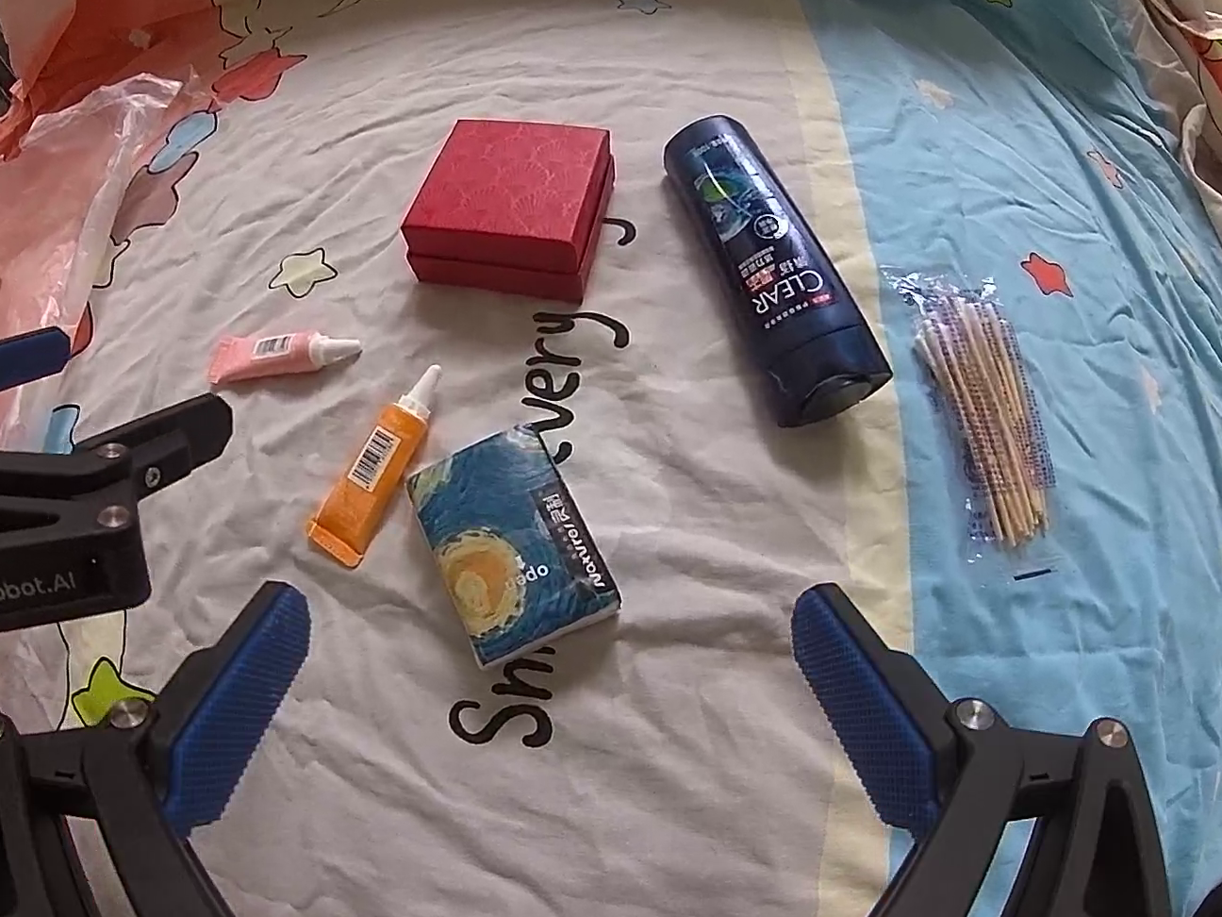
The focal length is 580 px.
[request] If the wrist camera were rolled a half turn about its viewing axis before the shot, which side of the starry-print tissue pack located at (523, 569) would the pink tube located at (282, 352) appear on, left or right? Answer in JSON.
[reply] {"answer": "right"}
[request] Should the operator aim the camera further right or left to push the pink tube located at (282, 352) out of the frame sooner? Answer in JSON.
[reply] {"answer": "right"}
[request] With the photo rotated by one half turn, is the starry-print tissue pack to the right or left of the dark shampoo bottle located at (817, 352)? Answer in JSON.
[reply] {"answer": "right"}
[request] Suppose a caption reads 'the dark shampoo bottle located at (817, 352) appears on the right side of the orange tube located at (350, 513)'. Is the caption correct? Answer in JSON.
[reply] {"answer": "yes"}
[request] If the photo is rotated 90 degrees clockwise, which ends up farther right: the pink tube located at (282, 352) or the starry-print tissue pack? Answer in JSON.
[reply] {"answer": "the pink tube"}
